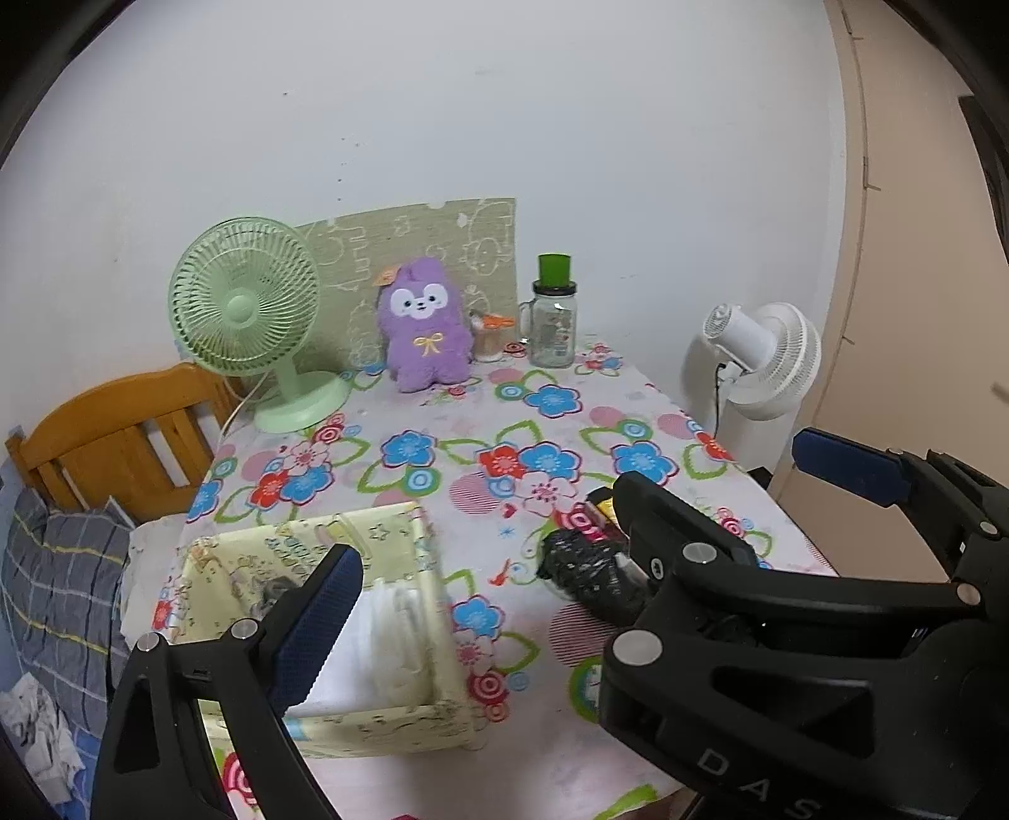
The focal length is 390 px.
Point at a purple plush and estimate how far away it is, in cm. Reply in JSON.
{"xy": [425, 331], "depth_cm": 56.8}
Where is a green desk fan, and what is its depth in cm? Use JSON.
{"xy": [243, 291], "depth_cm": 35.7}
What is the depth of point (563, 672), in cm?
25.1
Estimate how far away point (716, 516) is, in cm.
36.5
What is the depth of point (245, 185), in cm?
42.9
